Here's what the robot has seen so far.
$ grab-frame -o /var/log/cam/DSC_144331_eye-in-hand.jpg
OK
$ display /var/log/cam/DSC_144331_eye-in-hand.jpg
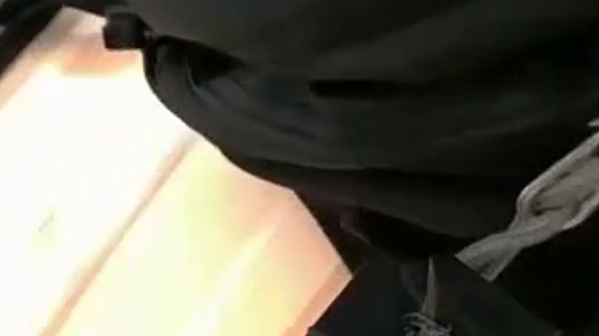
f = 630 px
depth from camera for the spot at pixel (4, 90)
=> Around 42.3 cm.
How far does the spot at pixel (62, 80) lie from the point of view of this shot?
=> Around 39.8 cm.
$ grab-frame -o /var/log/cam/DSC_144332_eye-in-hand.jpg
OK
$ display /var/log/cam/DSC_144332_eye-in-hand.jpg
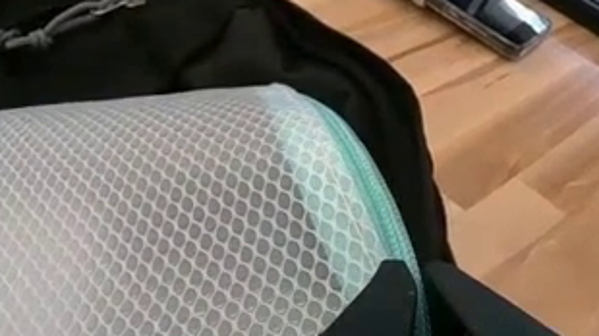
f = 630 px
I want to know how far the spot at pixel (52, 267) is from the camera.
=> 15.2 cm.
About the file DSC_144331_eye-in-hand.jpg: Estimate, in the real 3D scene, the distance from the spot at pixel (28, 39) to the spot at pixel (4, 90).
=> 4.1 cm or so.
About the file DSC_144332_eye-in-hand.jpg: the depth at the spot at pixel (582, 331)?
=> It's roughly 31.0 cm from the lens.
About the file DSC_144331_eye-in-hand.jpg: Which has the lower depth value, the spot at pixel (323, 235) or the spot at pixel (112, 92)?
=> The closer one is the spot at pixel (323, 235).
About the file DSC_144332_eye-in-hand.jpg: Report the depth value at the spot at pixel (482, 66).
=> The spot at pixel (482, 66) sits about 47.6 cm away.
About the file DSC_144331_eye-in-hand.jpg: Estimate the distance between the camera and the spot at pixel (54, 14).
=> It's roughly 44.5 cm from the lens.
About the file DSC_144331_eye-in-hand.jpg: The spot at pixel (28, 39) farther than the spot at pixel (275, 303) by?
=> The gap is 19.9 cm.
